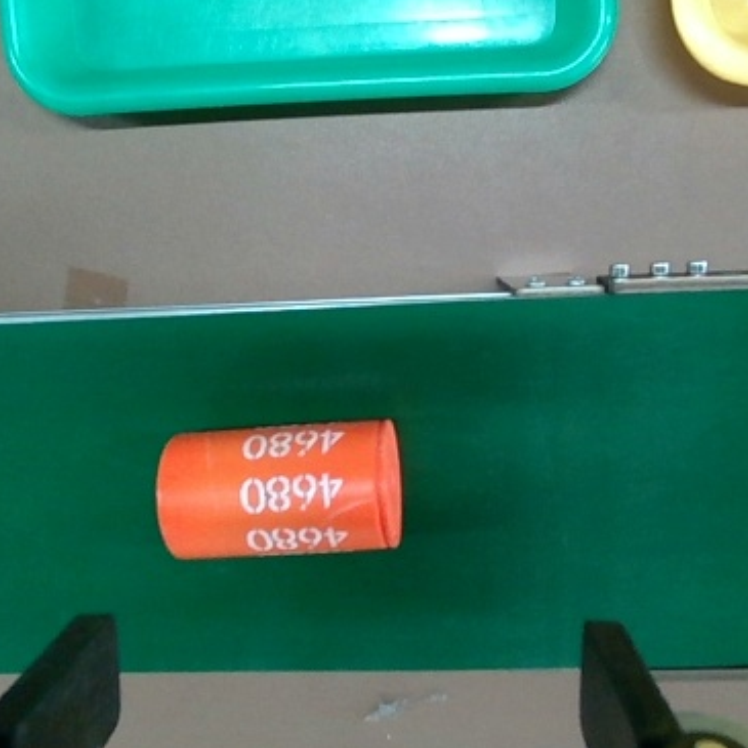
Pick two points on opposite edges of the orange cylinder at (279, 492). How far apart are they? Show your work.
True span ≈ 4.1 cm
Edge pixels: (275, 428), (283, 554)
Span in pixels = √((283 − 275)² + (554 − 428)²) = 126 px
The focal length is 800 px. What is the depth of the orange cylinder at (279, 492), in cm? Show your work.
Distance = focal length × true span ÷ span in pixels = 800 × 4.1 ÷ 126 = 26.0 cm
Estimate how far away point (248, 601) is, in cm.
31.5
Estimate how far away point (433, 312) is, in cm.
29.1
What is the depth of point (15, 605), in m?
0.320
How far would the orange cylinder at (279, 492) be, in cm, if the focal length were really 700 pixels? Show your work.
Distance = focal length × true span ÷ span in pixels = 700 × 4.1 ÷ 126 = 22.8 cm
